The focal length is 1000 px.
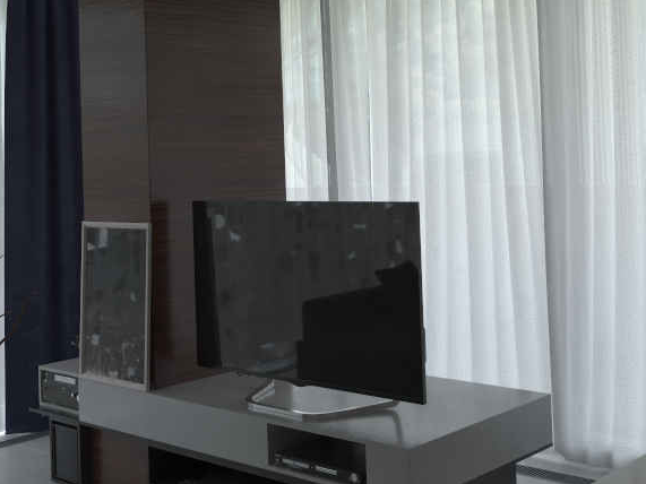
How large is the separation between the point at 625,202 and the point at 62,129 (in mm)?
3237

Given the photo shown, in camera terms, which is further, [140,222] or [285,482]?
[140,222]

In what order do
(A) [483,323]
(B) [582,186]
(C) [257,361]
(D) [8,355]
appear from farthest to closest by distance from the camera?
1. (D) [8,355]
2. (A) [483,323]
3. (B) [582,186]
4. (C) [257,361]

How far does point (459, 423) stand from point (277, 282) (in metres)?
0.91

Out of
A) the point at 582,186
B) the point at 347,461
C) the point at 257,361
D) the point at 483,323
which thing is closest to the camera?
the point at 347,461

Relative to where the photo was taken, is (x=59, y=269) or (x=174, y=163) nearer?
(x=174, y=163)

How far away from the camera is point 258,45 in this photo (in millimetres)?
4684

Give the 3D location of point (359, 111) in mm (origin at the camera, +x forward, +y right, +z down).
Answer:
(5454, 198, -717)

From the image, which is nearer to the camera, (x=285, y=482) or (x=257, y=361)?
(x=285, y=482)

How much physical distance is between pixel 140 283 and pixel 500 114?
184 cm

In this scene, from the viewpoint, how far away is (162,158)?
4.32 meters

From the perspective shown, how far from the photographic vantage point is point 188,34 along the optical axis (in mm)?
4386

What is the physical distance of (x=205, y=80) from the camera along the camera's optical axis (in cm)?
447

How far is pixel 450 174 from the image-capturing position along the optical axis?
198 inches

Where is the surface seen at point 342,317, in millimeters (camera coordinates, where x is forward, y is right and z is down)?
(3764, 73, 275)

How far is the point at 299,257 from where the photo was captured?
12.8 feet

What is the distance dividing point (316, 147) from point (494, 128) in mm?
1221

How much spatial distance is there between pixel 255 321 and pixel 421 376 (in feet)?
2.82

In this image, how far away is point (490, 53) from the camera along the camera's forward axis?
479cm

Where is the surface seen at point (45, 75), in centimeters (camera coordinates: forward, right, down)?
(581, -160, -97)

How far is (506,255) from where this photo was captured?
16.0 feet

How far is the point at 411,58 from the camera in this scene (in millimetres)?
5133

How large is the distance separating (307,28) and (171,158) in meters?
1.61
